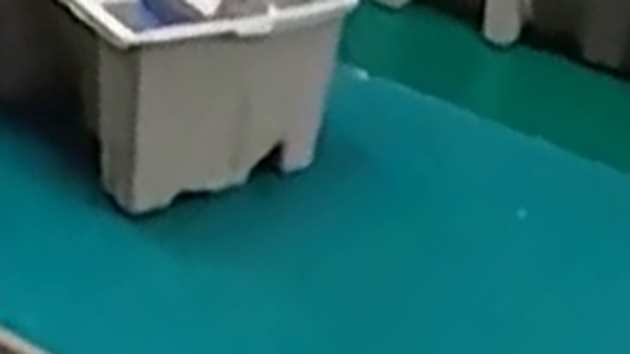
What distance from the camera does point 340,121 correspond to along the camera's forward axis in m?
0.986

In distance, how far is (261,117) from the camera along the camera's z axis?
87.0 cm

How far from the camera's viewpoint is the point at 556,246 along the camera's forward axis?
3.084ft

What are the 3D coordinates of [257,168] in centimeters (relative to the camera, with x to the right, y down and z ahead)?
(-3.2, -0.5, 89.2)

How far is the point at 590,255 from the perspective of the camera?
93.7 centimetres

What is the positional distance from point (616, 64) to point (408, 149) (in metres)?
0.165

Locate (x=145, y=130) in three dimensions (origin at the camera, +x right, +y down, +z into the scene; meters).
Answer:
(-0.085, -0.023, 0.810)

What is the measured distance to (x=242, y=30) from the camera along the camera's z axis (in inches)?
33.03

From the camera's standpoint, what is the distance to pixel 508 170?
3.141ft

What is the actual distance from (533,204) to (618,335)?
9.1 centimetres

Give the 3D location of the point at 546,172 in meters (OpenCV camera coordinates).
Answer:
(0.137, -0.003, 0.954)

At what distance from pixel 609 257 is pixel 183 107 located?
27.9 cm

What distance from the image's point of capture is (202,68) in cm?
81.4

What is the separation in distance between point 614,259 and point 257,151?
8.72 inches

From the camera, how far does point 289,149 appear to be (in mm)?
896

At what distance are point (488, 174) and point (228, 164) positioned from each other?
0.176m

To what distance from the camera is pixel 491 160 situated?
3.163 ft

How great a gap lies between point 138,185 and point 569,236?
0.262 meters
